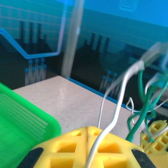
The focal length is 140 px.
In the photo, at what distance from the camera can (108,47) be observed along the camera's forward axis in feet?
2.348

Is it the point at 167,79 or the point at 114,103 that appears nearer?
the point at 167,79

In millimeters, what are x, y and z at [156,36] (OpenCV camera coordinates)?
(315, -208, 588)

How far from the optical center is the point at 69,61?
843 mm

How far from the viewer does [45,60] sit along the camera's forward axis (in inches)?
28.15

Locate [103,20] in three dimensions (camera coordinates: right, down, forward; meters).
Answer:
(0.099, -0.326, 0.691)

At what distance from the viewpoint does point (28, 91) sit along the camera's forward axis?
62.7 centimetres

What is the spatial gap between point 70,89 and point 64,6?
0.423m

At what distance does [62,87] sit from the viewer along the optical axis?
73.7 cm

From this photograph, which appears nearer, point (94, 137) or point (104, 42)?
point (94, 137)

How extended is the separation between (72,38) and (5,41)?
38.1cm

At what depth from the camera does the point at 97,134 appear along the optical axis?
3.15 inches

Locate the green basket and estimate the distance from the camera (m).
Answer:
[5, 115], 0.441 m

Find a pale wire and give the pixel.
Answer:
(117,114)

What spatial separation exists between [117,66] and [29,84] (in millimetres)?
460

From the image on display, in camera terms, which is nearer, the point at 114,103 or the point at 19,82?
the point at 19,82

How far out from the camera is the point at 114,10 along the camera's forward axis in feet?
2.130

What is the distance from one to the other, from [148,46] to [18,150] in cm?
63.6

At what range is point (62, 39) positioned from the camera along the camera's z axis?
757mm
